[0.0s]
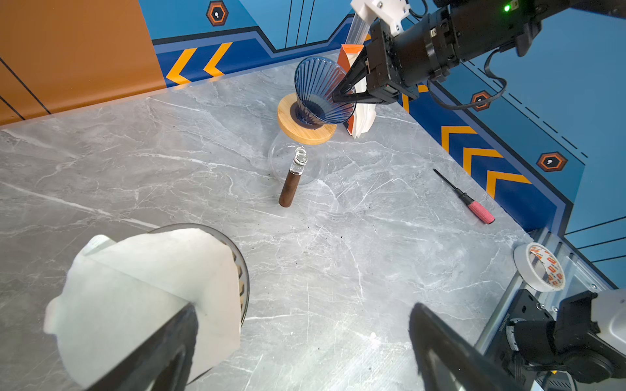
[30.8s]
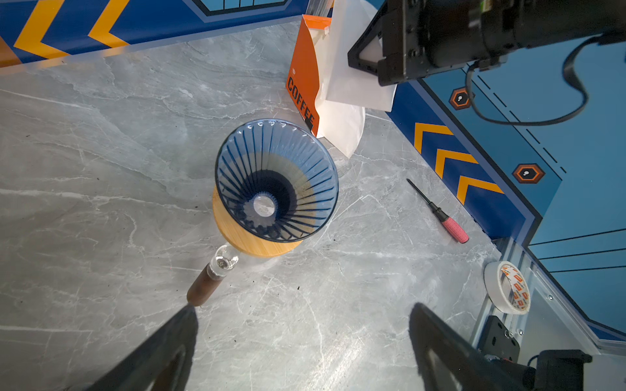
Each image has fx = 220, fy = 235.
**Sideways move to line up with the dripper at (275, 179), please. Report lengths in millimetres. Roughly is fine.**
Around 27 millimetres left.

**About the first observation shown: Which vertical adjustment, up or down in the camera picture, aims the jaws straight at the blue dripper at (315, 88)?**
Go up to aim at the blue dripper at (315, 88).

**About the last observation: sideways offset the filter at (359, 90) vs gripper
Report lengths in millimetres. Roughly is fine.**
Around 70 millimetres right.

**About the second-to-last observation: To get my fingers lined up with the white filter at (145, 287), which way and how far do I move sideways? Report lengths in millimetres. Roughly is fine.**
That's 102 millimetres left.

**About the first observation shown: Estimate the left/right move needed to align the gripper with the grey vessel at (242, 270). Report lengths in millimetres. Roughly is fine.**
Should be 50 millimetres left.

